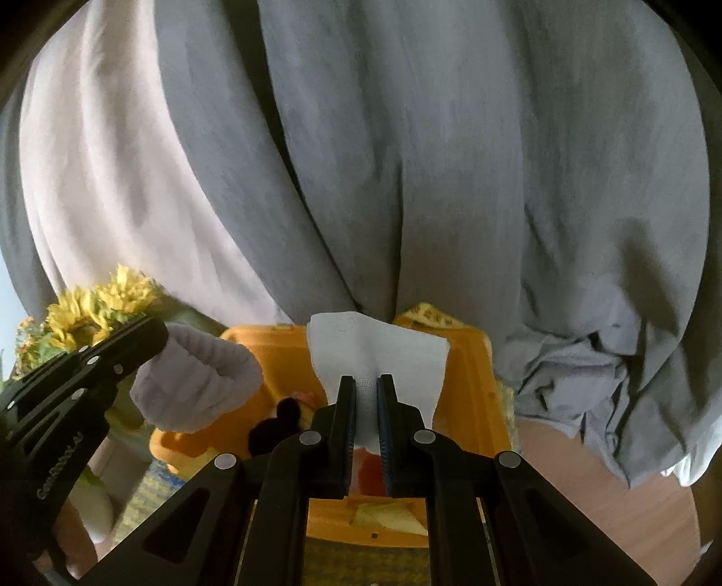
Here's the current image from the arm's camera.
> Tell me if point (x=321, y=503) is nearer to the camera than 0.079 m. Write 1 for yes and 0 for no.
0
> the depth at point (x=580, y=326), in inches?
Estimated at 10.2 in.
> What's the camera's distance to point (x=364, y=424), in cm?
12.0 cm or so.
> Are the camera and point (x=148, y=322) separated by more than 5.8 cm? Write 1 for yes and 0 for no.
1
